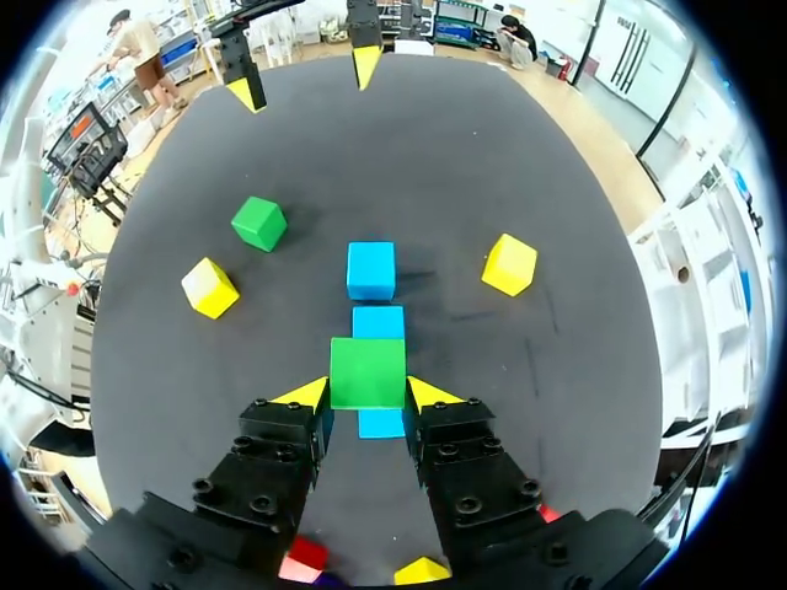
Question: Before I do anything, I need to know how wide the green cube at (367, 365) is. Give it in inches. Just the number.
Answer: 1.2

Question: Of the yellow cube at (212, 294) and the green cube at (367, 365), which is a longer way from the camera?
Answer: yellow cube

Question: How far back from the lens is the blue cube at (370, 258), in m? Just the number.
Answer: 0.165

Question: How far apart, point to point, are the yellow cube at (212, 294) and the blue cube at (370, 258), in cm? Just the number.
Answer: 11.6

